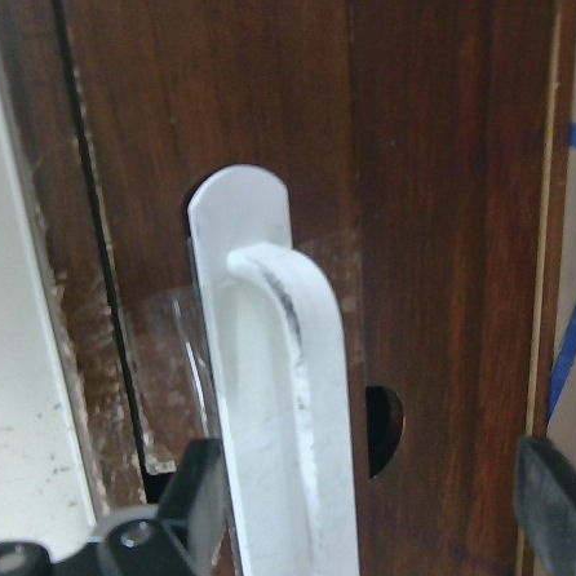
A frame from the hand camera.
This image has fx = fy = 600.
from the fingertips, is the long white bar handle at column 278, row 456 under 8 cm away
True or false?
true
